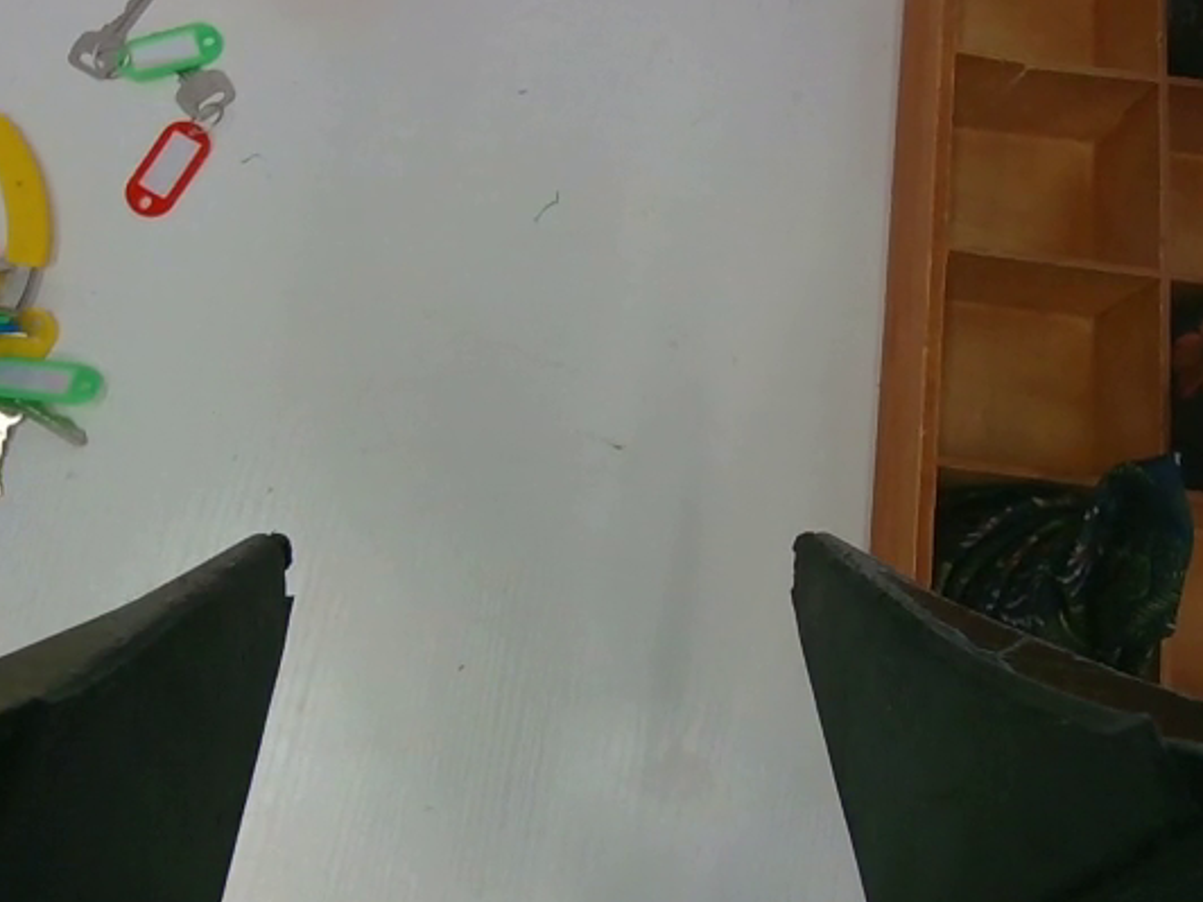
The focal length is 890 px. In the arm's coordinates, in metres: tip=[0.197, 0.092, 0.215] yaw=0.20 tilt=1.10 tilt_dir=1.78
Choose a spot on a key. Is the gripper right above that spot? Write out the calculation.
Key: at (96, 53)
Spot straight below the gripper: (557, 601)
Offset right in the picture ≈ -0.211 m
Offset up in the picture ≈ 0.250 m
Picture right, in the arm's axes = (cos(yaw), sin(yaw)) = (cos(0.20), sin(0.20)) = (0.980, 0.199)
Picture up, in the arm's axes = (-sin(yaw), cos(yaw)) = (-0.199, 0.980)
Move = offset right × picture right + offset up × picture up = -0.211 × (0.980, 0.199) + 0.250 × (-0.199, 0.980) = (-0.257, 0.203) m
Goal = tip + move = (0.197, 0.092) + (-0.257, 0.203) = (-0.060, 0.295) m
Length of the move = √((-0.257)² + 0.203²) = 0.328 m
Lined up (within 0.02 m)? 0.328 ≥ 0.02, so no
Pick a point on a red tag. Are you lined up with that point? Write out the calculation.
Red tag: at (177, 154)
Spot straight below the gripper: (557, 601)
Offset right in the picture ≈ -0.168 m
Offset up in the picture ≈ 0.196 m
Picture right, in the arm's axes = (cos(yaw), sin(yaw)) = (cos(0.20), sin(0.20)) = (0.980, 0.199)
Picture up, in the arm's axes = (-sin(yaw), cos(yaw)) = (-0.199, 0.980)
Move = offset right × picture right + offset up × picture up = -0.168 × (0.980, 0.199) + 0.196 × (-0.199, 0.980) = (-0.204, 0.159) m
Goal = tip + move = (0.197, 0.092) + (-0.204, 0.159) = (-0.007, 0.251) m
Length of the move = √((-0.204)² + 0.159²) = 0.259 m
Lined up (within 0.02 m)? 0.259 ≥ 0.02, so no
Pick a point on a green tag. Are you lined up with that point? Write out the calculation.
Green tag: at (177, 50)
Spot straight below the gripper: (557, 601)
Offset right in the picture ≈ -0.173 m
Offset up in the picture ≈ 0.249 m
Picture right, in the arm's axes = (cos(yaw), sin(yaw)) = (cos(0.20), sin(0.20)) = (0.980, 0.199)
Picture up, in the arm's axes = (-sin(yaw), cos(yaw)) = (-0.199, 0.980)
Move = offset right × picture right + offset up × picture up = -0.173 × (0.980, 0.199) + 0.249 × (-0.199, 0.980) = (-0.219, 0.210) m
Goal = tip + move = (0.197, 0.092) + (-0.219, 0.210) = (-0.022, 0.302) m
Length of the move = √((-0.219)² + 0.210²) = 0.303 m
Lined up (within 0.02 m)? 0.303 ≥ 0.02, so no
